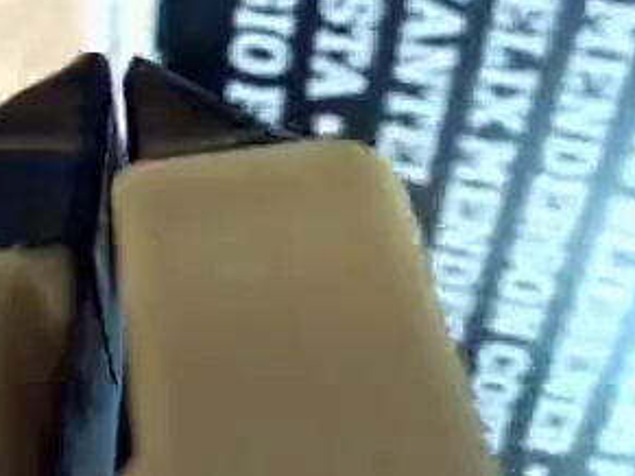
Query: Let me know the depth of the spot at [505, 9].
Result: Roughly 58.3cm.
Query: the depth at the spot at [564, 14]?
Result: The spot at [564, 14] sits about 57.9cm away.
Query: Kindly provide the distance between the spot at [607, 5] and the spot at [553, 225].
Result: About 13.6cm.
Query: For this image, determine the depth of the spot at [579, 182].
Result: Roughly 63.4cm.
Query: What's the straight distance from the spot at [505, 9] over to the spot at [579, 182]?
Result: I'd say 11.1cm.
